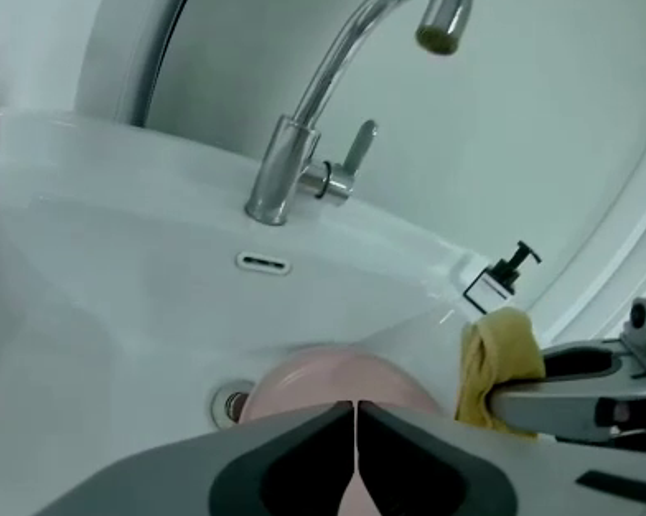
please estimate depth for the point at 340,289

0.291 metres.

Which is further into the scene, the point at 195,243 or the point at 411,140?

The point at 411,140.

Is the point at 137,315 nearer the camera than the point at 551,210 is?

Yes.

how far the point at 486,124 from the point at 411,140

0.193 metres.

